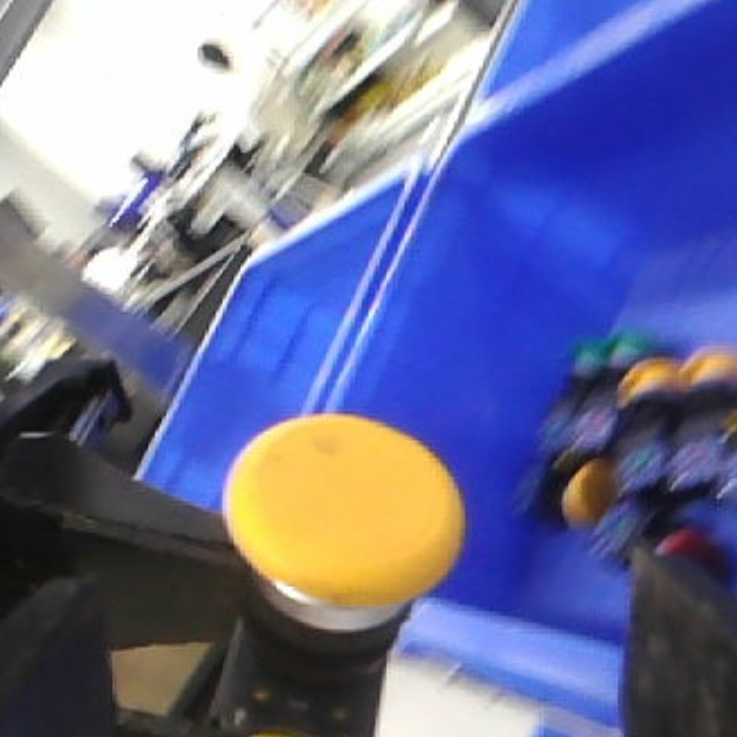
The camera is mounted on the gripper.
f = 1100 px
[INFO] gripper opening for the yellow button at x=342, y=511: 3.6 cm.
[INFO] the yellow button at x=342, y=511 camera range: 16.0 cm.
